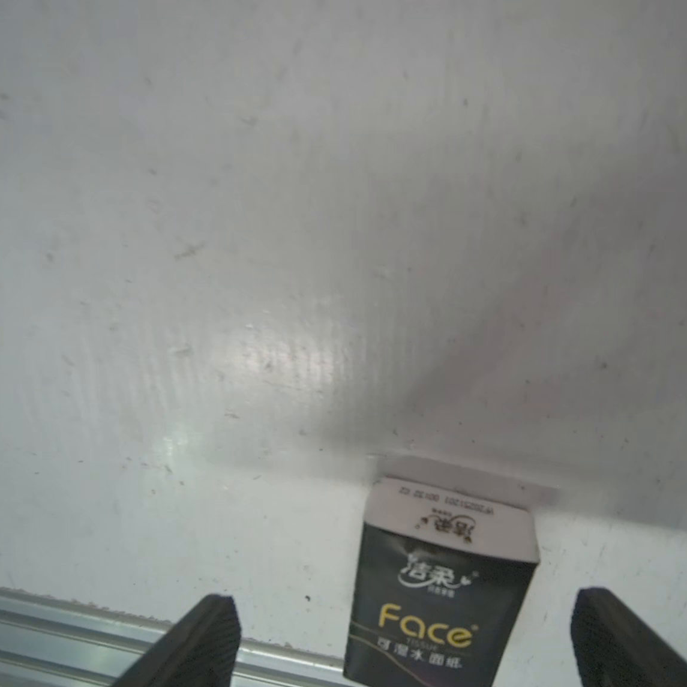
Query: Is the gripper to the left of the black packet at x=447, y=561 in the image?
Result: yep
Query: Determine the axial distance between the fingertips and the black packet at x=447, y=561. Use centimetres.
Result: 0.8 centimetres
